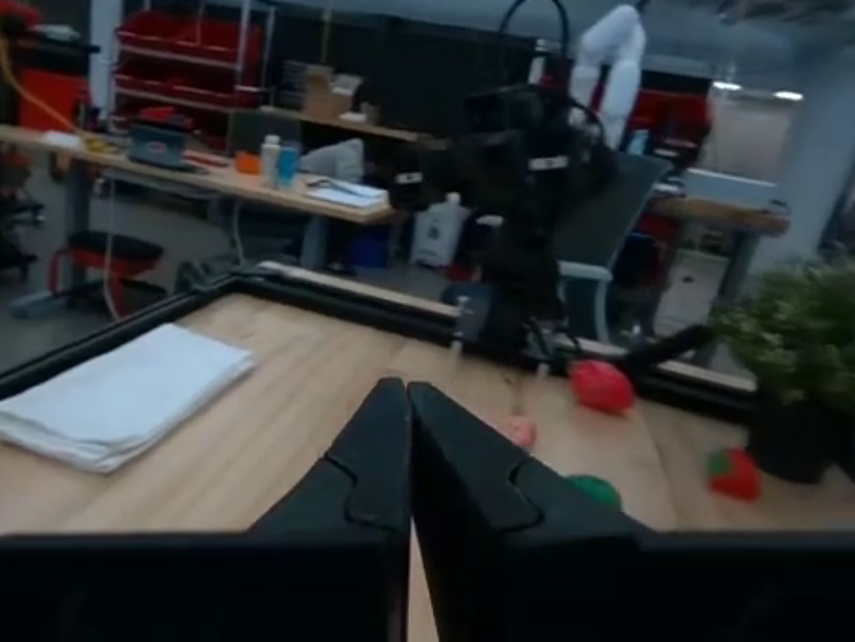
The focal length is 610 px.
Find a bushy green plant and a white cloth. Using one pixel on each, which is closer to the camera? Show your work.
Bushy green plant: at (838, 339), depth ≈ 52.1 cm
White cloth: at (89, 418), depth ≈ 46.1 cm
Compare the depths: 46.1 < 52.1
Closer: white cloth
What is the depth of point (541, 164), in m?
0.553
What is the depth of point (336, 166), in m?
2.776
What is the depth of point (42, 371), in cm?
51.6
